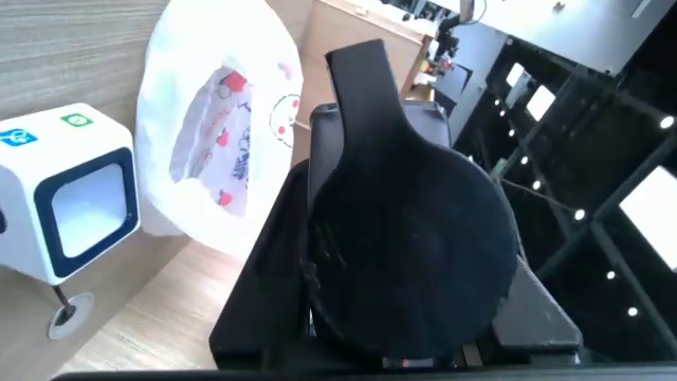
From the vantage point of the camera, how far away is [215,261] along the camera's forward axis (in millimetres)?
615

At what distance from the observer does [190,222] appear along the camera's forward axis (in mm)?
431

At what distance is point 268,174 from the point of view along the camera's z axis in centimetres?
49.6

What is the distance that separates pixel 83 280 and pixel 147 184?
14.3cm

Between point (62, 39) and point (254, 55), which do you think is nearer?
point (62, 39)

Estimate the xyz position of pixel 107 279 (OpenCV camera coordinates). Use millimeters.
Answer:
(-295, 117, 439)

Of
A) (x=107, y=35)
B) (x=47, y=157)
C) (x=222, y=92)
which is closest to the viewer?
(x=47, y=157)

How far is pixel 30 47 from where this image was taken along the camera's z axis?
235mm

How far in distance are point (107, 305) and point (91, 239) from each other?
0.238 metres

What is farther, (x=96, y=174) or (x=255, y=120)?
(x=255, y=120)

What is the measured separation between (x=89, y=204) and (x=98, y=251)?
4.7 cm

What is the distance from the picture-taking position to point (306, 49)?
77.3cm

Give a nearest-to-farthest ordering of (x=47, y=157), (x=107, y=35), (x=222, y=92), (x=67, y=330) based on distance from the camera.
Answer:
(x=47, y=157), (x=107, y=35), (x=67, y=330), (x=222, y=92)

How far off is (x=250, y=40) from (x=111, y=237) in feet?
0.872

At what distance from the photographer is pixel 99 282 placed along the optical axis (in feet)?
1.400

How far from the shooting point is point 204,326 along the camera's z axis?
0.520 m

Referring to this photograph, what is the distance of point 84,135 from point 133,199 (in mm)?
79

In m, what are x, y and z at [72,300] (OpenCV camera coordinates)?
(-0.304, 0.128, 0.392)

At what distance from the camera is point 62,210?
0.250m

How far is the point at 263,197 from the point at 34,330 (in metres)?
0.290

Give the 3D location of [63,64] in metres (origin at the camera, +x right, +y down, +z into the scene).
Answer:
(-0.209, -0.095, 0.262)

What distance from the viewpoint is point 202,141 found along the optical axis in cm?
51.1
